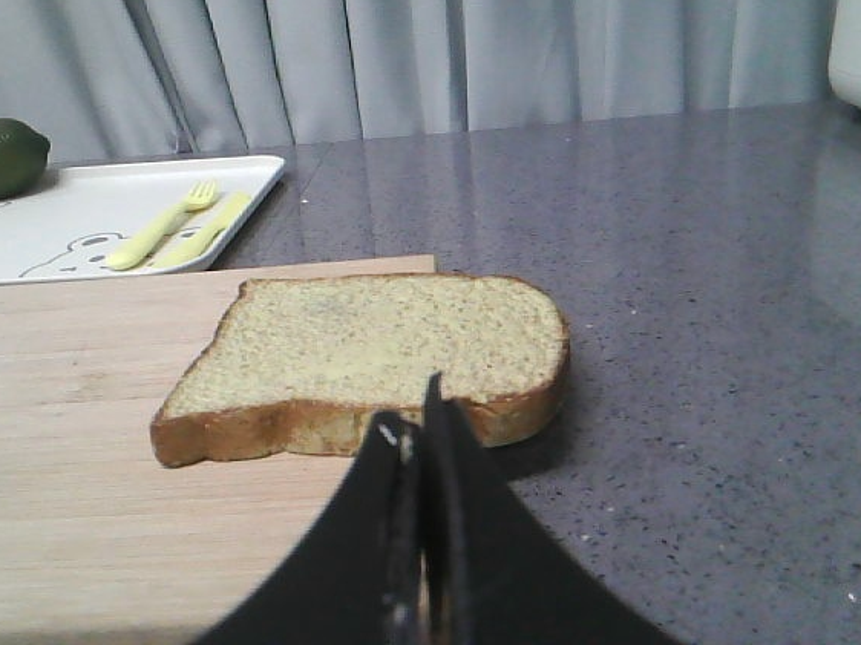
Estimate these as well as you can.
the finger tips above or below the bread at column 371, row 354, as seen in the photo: below
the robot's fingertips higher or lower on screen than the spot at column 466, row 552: higher
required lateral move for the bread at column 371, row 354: left
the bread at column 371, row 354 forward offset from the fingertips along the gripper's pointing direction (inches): 6
